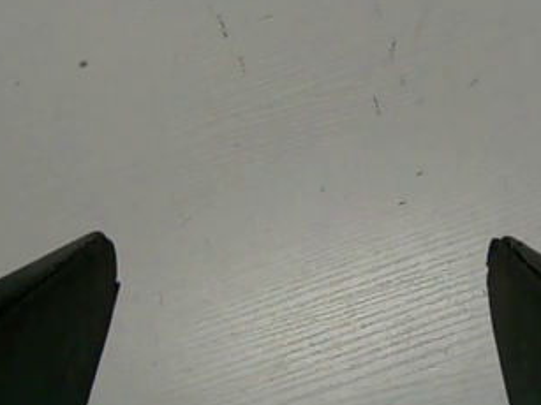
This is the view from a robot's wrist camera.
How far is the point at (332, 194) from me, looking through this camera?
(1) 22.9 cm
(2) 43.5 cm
2
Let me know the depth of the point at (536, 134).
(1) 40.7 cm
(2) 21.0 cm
1
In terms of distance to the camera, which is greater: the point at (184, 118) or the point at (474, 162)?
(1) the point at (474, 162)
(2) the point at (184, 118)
2
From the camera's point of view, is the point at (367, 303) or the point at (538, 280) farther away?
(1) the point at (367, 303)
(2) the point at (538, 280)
1
